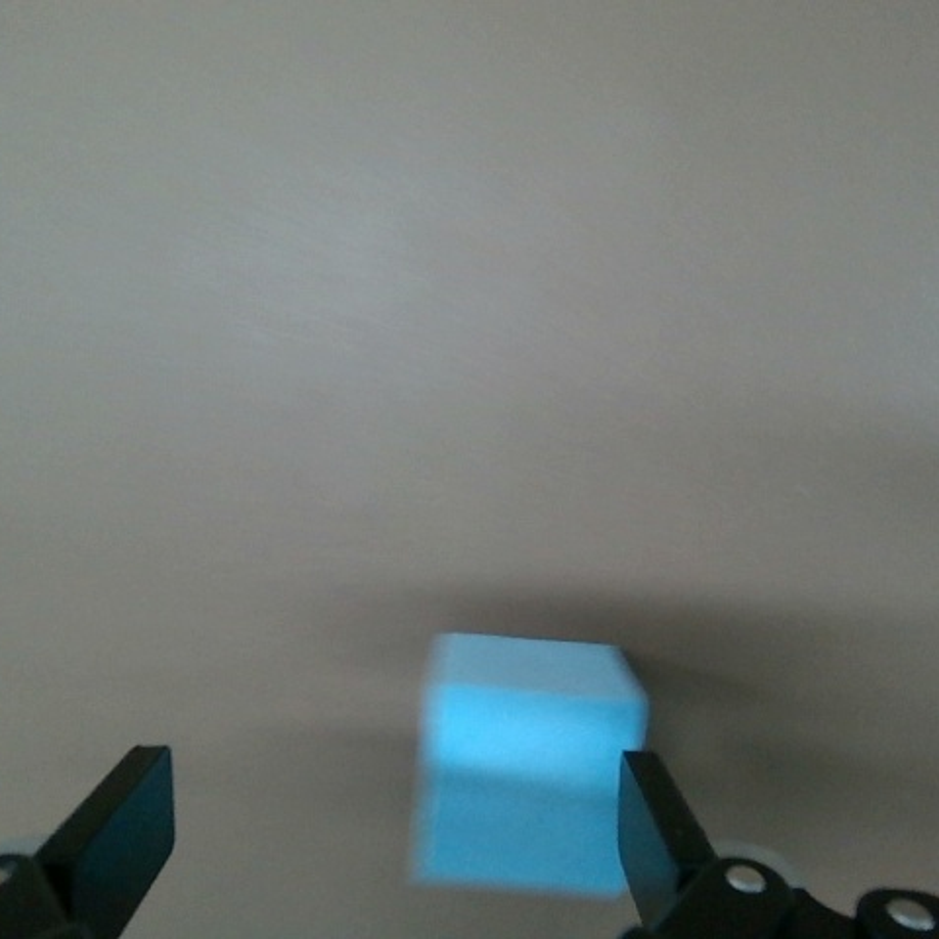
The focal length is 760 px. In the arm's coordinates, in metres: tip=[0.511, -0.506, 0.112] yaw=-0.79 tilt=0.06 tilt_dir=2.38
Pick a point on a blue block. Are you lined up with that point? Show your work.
Blue block: at (529, 718)
Going straight down, the gripper lands at: (436, 625)
Offset right in the picture: about 0.029 m
Offset up in the picture: about 0.001 m
Picture right, in the arm's axes = (cos(yaw), sin(yaw)) = (cos(-0.79), sin(-0.79)) = (0.704, -0.710)
Picture up, in the arm's axes = (-sin(yaw), cos(yaw)) = (0.710, 0.704)
Move = offset right * picture right + offset up * picture up = 0.029 * (0.704, -0.710) + 0.001 * (0.710, 0.704) = (0.021, -0.020) m
Target = tip + move = (0.511, -0.506) + (0.021, -0.020) = (0.532, -0.526) m
Length of the move = sqrt(0.021^2 + (-0.020)^2) = 0.029 m
Lined up (within 0.02 m)? 0.029 >= 0.02, so no
